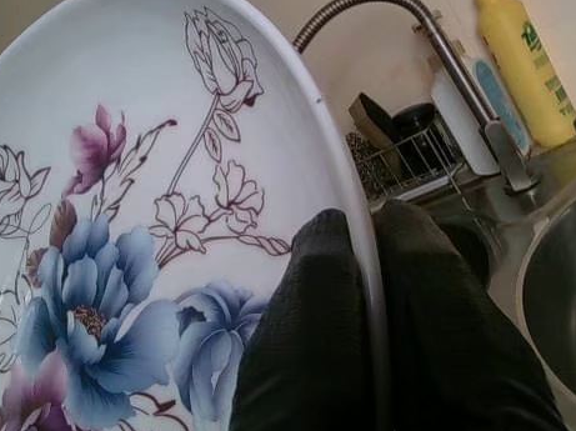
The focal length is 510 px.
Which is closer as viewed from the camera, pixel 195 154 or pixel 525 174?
pixel 195 154

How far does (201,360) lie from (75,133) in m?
0.090

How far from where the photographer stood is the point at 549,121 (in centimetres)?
52.3

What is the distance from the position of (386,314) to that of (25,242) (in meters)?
0.149

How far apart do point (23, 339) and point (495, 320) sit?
0.157 meters

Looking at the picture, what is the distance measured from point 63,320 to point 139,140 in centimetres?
6.0

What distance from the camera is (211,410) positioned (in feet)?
0.400

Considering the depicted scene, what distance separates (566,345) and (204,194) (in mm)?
324

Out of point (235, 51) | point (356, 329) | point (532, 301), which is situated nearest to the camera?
point (356, 329)

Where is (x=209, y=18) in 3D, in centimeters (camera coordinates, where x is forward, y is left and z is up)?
(12.2, 1.9, 4.8)

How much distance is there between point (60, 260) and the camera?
169 mm

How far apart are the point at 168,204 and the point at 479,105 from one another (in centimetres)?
41.6

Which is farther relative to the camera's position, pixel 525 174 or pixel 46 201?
pixel 525 174

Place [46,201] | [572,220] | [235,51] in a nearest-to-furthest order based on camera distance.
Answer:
[235,51] → [46,201] → [572,220]

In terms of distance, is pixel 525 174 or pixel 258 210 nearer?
pixel 258 210

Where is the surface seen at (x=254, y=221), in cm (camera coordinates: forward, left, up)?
(12.5, 0.8, -0.1)

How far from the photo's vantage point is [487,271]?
17.42 inches

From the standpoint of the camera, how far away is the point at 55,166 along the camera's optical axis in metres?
0.175

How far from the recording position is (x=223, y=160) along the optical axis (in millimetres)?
133

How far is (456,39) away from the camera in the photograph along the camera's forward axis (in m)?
0.565

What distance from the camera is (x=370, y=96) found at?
0.664 meters

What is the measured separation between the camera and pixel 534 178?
19.32 inches

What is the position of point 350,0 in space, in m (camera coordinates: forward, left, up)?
(0.468, -0.059, 0.204)
